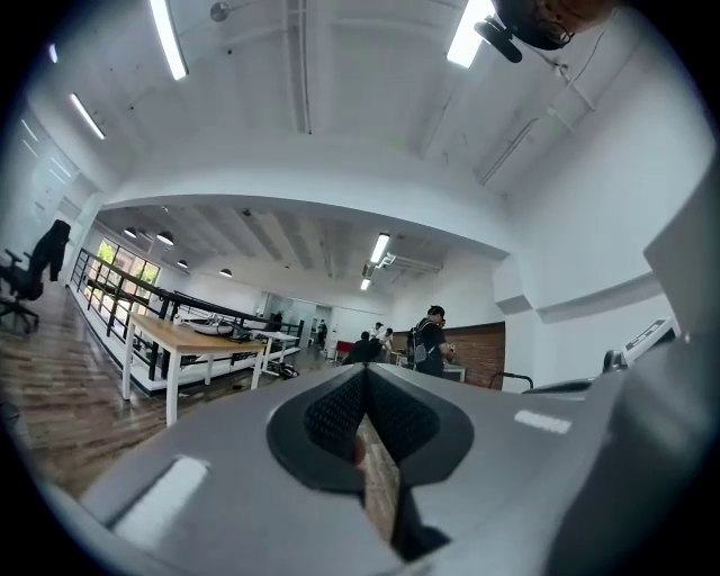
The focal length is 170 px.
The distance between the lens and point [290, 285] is 73.4 feet.
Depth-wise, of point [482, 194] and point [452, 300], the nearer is point [482, 194].
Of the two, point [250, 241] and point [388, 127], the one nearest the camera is point [388, 127].
